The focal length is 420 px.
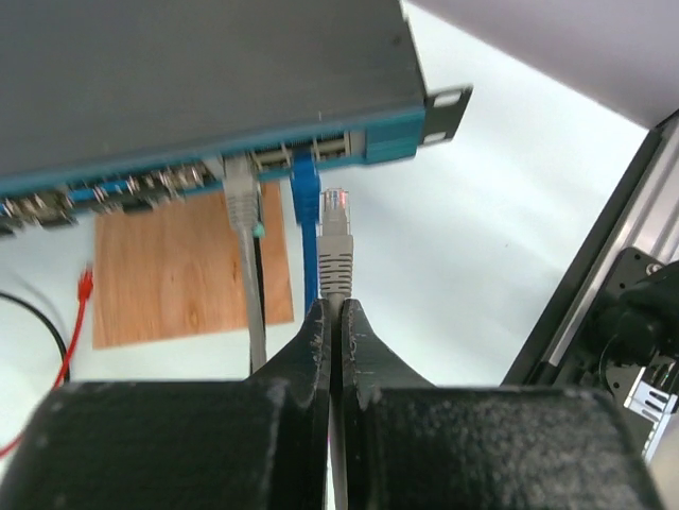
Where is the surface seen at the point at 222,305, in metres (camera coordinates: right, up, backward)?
(-0.134, -0.052, -0.459)

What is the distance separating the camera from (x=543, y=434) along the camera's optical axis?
3.2cm

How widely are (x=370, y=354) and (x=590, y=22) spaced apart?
1.989ft

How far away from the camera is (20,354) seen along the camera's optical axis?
457 millimetres

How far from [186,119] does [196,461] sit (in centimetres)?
16.9

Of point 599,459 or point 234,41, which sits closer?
point 599,459

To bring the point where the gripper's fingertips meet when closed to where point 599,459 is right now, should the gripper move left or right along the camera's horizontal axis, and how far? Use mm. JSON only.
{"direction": "right", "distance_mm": 21}

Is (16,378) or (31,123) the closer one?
(31,123)

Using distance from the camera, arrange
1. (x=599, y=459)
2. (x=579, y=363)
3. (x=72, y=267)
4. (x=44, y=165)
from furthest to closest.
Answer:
(x=72, y=267)
(x=579, y=363)
(x=44, y=165)
(x=599, y=459)

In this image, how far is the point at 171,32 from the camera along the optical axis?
18.4 cm

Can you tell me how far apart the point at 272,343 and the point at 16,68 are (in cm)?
33.0

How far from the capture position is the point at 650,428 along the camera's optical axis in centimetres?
42.0

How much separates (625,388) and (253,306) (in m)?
0.432

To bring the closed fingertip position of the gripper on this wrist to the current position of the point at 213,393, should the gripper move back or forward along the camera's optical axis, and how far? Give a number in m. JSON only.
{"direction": "back", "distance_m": 0.115}

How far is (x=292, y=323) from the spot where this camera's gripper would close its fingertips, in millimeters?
318

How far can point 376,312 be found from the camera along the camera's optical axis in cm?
46.1

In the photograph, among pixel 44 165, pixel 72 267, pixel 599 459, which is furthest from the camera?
pixel 72 267

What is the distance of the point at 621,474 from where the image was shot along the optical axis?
0.030m

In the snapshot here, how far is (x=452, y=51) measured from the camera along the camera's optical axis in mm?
543

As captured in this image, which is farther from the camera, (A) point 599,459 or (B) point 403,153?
(B) point 403,153

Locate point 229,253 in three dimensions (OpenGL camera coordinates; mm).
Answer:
(-130, 5, -473)

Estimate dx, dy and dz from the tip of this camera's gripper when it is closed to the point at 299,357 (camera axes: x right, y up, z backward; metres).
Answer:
(-0.008, -0.004, 0.059)

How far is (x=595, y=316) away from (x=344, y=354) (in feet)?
1.463

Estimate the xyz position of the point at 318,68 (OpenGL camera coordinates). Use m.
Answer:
(-0.010, 0.081, -0.176)

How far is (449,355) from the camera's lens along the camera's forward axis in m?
0.450

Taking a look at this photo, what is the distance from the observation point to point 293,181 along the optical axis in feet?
0.624

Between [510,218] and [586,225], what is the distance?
0.089m
